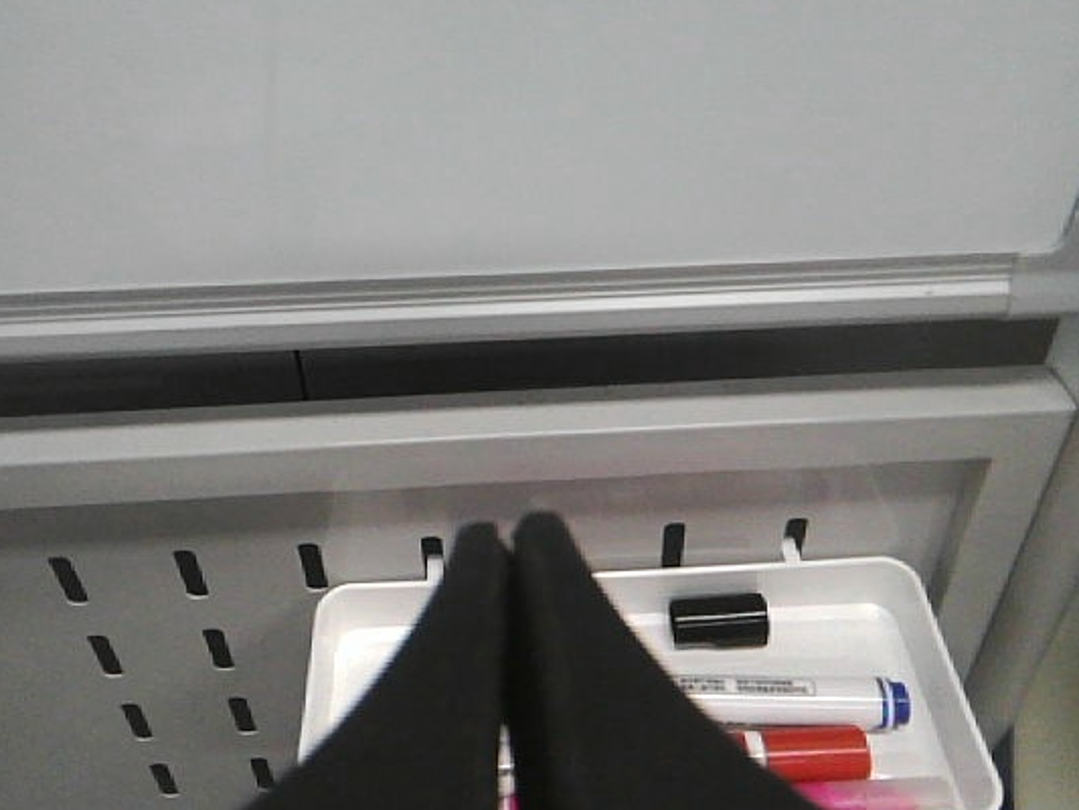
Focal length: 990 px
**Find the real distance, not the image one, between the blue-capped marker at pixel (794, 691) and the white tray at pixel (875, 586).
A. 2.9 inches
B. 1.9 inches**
B

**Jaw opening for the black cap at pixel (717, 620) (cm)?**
1.8 centimeters

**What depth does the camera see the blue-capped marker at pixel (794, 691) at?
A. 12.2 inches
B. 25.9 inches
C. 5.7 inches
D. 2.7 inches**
A

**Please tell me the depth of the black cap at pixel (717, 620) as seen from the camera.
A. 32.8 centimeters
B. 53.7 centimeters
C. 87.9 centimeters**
A

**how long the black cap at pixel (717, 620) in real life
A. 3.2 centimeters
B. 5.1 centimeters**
A

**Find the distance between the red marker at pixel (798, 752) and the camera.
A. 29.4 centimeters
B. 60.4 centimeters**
A

